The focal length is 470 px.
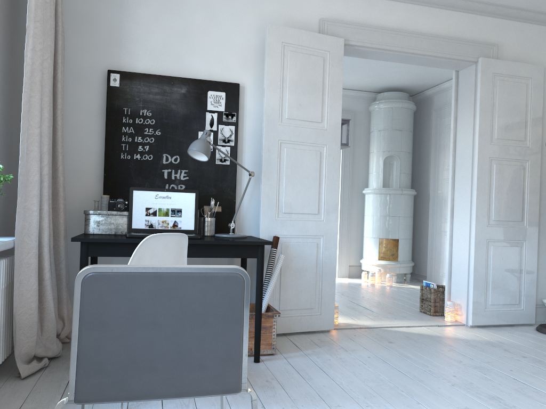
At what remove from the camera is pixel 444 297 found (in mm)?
4571

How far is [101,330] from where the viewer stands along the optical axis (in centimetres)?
116

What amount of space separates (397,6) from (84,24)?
8.18 ft

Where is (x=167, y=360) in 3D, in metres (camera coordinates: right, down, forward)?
(-0.27, 0.38, 1.22)

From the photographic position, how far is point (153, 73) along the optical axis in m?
3.47

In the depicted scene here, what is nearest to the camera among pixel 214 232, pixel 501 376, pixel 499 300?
pixel 501 376

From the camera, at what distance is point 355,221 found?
7182 mm

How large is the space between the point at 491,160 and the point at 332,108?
1.53 m

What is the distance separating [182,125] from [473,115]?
2.55 m

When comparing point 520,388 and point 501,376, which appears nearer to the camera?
point 520,388

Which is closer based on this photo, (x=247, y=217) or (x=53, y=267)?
(x=53, y=267)

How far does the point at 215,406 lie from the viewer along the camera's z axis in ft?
7.41

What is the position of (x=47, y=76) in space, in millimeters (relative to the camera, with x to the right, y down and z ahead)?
(-1263, -763, 2643)

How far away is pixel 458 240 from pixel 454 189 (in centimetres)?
49

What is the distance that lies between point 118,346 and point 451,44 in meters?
3.91

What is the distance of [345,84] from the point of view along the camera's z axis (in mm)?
6762

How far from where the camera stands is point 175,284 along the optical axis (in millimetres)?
1173

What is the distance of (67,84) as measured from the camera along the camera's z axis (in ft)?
10.9

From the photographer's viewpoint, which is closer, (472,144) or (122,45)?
(122,45)

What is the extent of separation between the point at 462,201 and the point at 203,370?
3622mm

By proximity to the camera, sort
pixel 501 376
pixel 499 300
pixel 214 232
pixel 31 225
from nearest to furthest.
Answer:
pixel 31 225
pixel 501 376
pixel 214 232
pixel 499 300

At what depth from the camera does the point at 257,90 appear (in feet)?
12.1

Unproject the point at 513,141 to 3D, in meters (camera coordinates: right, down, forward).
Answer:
(2.13, -0.64, 4.19)
